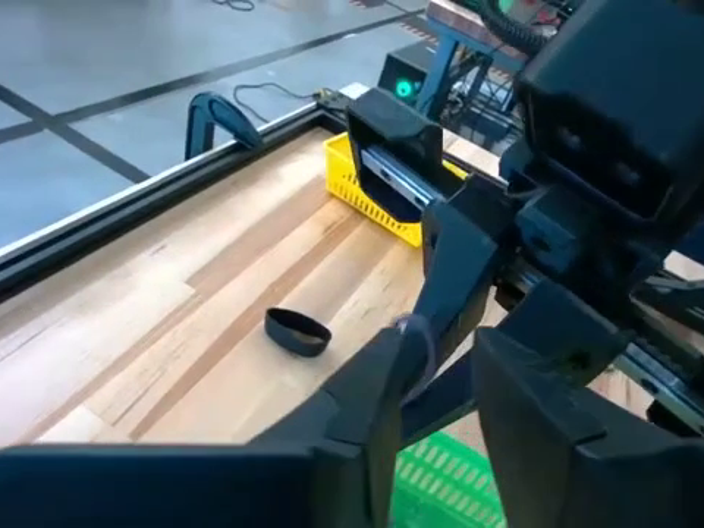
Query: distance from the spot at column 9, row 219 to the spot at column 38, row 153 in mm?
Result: 377
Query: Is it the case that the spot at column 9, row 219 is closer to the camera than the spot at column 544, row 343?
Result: no
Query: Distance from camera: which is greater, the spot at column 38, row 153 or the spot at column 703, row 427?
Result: spot at column 38, row 153
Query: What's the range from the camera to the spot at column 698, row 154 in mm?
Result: 97
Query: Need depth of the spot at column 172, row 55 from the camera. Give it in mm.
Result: 2668
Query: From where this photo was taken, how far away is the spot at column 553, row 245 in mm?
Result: 140
